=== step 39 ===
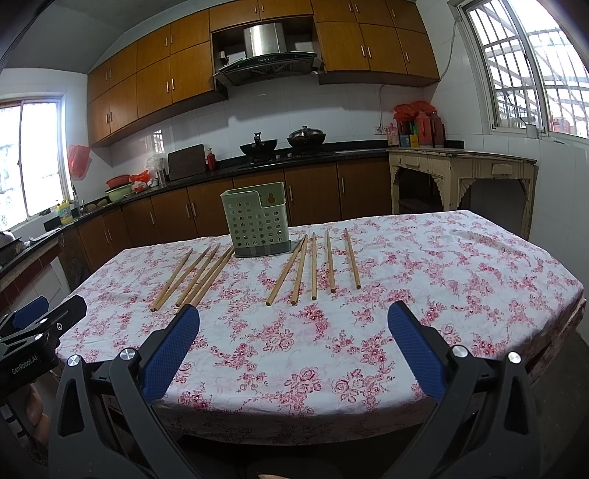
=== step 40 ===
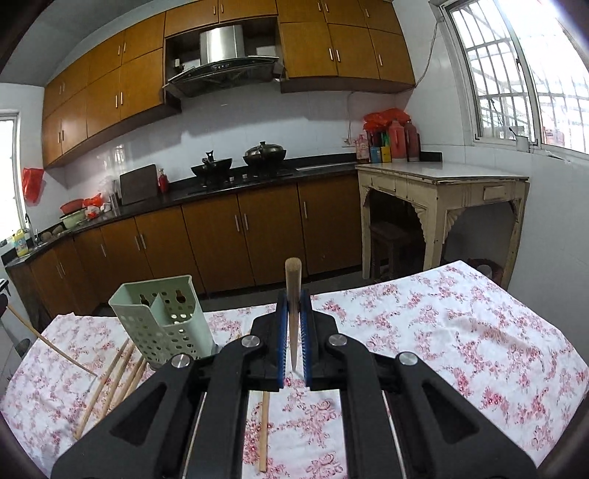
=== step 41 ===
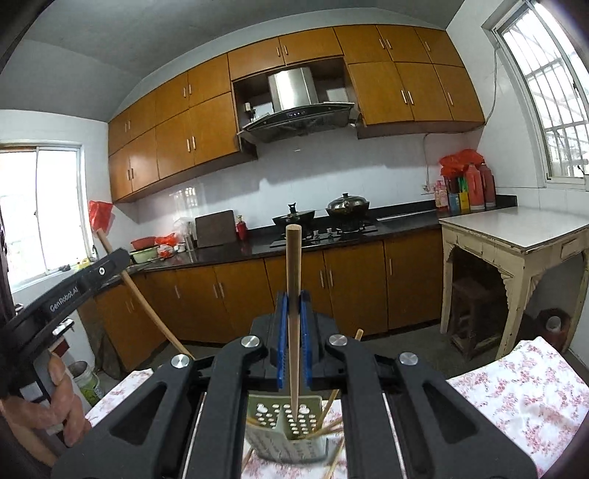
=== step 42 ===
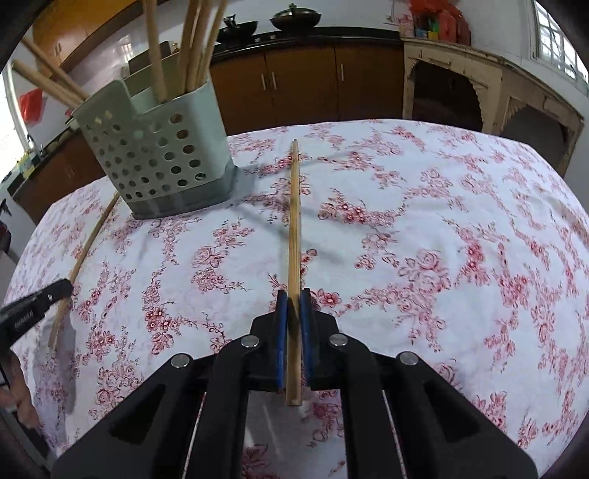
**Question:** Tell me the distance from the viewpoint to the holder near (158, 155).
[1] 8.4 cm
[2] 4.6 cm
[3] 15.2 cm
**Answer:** 3

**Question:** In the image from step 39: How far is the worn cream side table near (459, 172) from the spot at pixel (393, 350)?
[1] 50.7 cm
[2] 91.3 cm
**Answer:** 2

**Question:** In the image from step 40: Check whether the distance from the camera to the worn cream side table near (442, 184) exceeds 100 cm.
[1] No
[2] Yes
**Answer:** 1

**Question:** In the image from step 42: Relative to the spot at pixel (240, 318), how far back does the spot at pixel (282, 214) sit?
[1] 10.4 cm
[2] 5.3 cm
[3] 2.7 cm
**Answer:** 2

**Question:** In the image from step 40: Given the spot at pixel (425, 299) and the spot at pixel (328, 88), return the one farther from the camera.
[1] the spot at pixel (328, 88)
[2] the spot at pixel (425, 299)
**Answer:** 1

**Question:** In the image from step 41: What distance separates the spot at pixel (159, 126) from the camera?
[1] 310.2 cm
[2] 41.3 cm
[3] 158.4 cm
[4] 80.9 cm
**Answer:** 3

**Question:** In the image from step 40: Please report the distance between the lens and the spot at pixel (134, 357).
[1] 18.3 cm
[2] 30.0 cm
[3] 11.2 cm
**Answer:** 2

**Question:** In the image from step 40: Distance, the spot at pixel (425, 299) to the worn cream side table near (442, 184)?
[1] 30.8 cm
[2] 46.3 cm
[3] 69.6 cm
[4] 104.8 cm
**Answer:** 2

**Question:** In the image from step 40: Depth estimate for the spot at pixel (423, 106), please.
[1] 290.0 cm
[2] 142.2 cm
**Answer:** 2

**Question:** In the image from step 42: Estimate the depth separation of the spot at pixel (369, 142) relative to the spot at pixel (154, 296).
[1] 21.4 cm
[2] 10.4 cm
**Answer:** 2

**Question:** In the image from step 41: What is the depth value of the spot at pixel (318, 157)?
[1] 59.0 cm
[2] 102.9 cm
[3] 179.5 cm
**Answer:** 3

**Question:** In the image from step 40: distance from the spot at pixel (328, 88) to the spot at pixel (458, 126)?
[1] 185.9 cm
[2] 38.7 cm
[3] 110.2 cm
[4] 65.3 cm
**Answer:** 3

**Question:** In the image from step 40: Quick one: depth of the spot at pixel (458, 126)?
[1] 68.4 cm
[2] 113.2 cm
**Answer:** 2

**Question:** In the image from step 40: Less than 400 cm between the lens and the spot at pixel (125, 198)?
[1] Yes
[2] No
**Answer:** 1

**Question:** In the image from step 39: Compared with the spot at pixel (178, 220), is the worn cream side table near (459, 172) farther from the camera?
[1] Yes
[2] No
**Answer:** 2

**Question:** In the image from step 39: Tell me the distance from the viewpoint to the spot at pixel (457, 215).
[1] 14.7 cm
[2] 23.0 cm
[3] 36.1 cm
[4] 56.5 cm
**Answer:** 4

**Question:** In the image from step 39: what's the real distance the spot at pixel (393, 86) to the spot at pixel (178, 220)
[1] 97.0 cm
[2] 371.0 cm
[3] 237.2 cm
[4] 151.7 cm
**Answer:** 3

